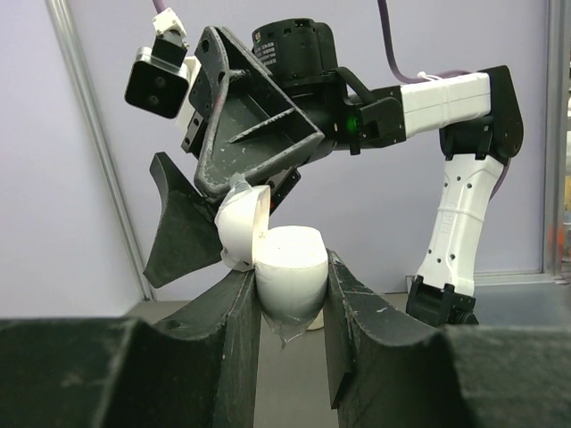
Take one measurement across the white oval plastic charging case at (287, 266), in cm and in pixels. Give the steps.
Actual size ≈ 4.7 cm
Edge pixels: (232, 197), (321, 309)
Apparent size = sqrt((321 - 232)^2 + (309 - 197)^2) = 143 px
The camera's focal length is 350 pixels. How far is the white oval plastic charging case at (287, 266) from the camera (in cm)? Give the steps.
Distance = focal length * actual size / apparent size = 350 * 4.7 / 143 = 11.5 cm
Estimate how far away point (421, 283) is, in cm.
49.2
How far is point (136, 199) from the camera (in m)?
0.953
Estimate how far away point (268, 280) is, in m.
0.108
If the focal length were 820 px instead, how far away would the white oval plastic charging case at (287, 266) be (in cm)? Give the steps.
Distance = focal length * actual size / apparent size = 820 * 4.7 / 143 = 27.0 cm
